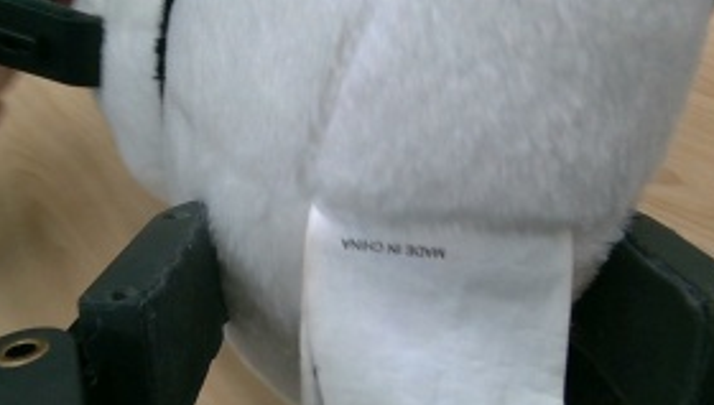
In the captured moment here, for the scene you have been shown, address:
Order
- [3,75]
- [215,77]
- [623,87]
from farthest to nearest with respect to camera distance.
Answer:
1. [3,75]
2. [215,77]
3. [623,87]

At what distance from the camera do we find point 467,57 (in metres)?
0.063

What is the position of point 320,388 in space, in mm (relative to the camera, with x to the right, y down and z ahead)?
(-5, 25, 74)

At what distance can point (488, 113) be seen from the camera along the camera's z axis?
64mm

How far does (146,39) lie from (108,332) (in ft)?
0.359

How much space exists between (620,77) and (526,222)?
0.78 inches

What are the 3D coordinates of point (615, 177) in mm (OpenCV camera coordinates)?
(31, -3, 67)

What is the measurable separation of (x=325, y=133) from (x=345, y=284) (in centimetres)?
2.1

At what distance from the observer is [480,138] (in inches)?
2.58

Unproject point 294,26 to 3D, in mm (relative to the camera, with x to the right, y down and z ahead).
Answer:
(-10, -29, 90)

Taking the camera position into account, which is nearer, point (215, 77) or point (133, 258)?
point (133, 258)

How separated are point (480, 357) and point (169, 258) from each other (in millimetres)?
45

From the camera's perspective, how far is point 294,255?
0.095 meters

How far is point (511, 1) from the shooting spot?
0.197ft

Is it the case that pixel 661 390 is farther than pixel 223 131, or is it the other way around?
pixel 223 131

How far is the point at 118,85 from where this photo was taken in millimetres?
169

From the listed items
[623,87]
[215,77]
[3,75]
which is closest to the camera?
[623,87]

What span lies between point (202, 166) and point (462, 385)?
0.055 meters

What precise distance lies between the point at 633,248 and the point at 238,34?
7.4 cm

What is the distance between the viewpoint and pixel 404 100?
67mm

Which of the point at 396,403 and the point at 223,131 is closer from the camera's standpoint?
the point at 396,403

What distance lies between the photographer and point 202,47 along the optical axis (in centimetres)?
10.8

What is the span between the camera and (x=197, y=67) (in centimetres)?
10.9
